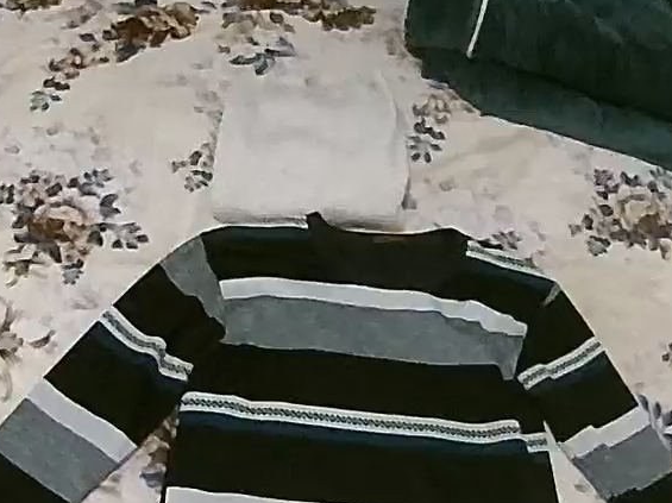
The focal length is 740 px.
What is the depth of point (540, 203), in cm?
100.2
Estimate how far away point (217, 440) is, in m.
0.785
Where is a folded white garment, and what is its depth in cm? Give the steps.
Pixel: (308, 151)
Edge pixels: (217, 145), (406, 151)
Size in pixels = sqrt((406 - 217)^2 + (151 - 145)^2) = 189 px
Physical size: about 25.7 cm
Distance from the camera = focal length * physical size / size in pixels = 740 * 25.7 / 189 = 100.6 cm
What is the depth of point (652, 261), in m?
0.955
